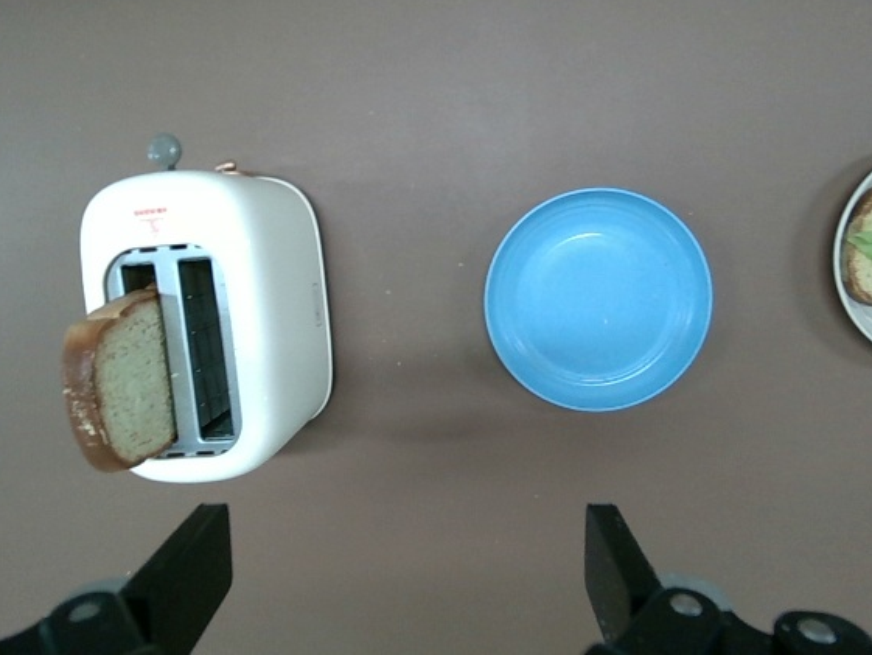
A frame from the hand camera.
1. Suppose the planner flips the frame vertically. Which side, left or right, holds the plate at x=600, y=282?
right
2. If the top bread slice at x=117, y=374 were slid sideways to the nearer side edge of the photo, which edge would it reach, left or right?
left
